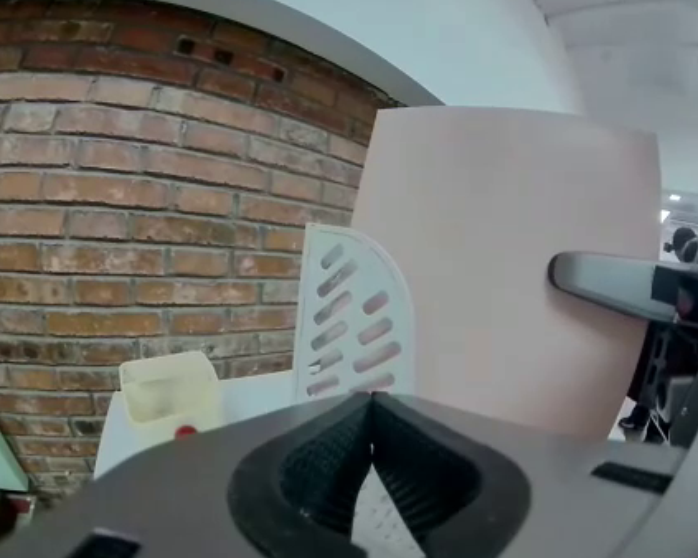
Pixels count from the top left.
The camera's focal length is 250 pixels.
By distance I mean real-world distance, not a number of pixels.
Can you measure the spot at pixel (457, 175) to the spot at pixel (198, 319)? 19.6 inches.
What is the distance between the spot at pixel (205, 89) and the spot at pixel (322, 451), measured point to point? 22.0 inches.
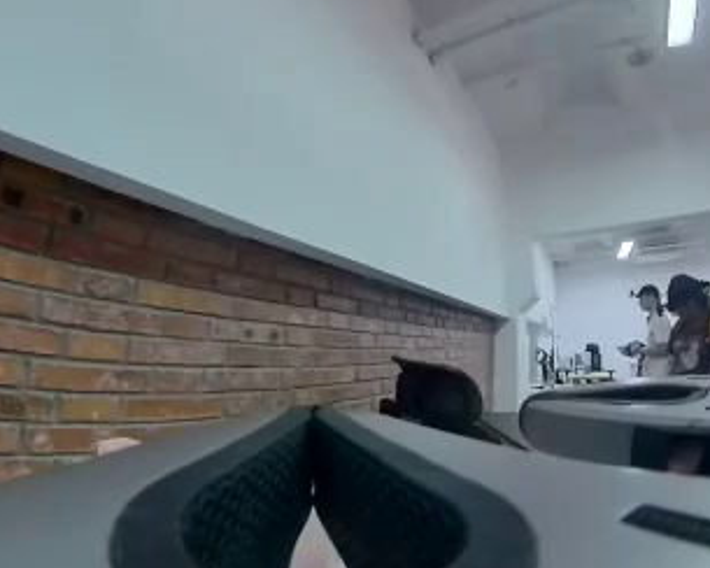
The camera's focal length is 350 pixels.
Can you measure the spot at pixel (301, 278) to the spot at pixel (513, 287)? 101.0 inches.
What is the distance between the spot at pixel (226, 294) and the spot at pixel (261, 392), measured point to point? 10.7 inches.
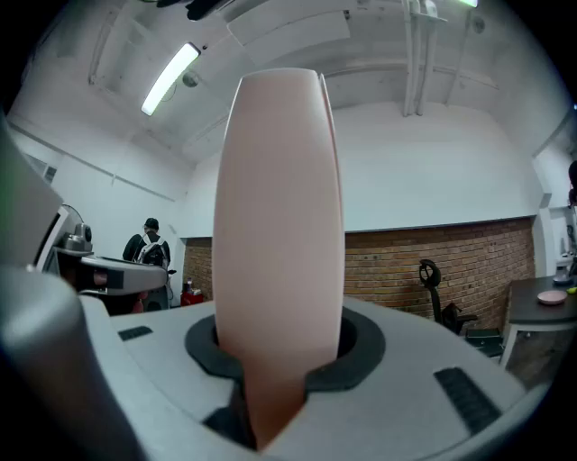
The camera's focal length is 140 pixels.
Can you measure the spot at pixel (194, 212) to the spot at pixel (384, 148)? 111.1 inches.
What is the distance between the spot at pixel (206, 274) and the spot at pixel (355, 156), measured point to point? 96.3 inches.
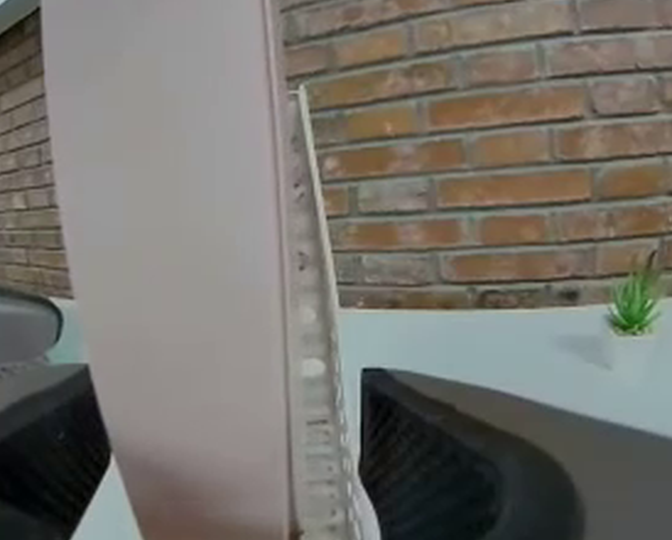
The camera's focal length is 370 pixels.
Can you measure the spot at pixel (545, 339) to the spot at pixel (508, 249)? 6.2 inches.
What is the distance between the spot at pixel (50, 470) and the spot at pixel (376, 6), measured point to point? 23.8 inches.
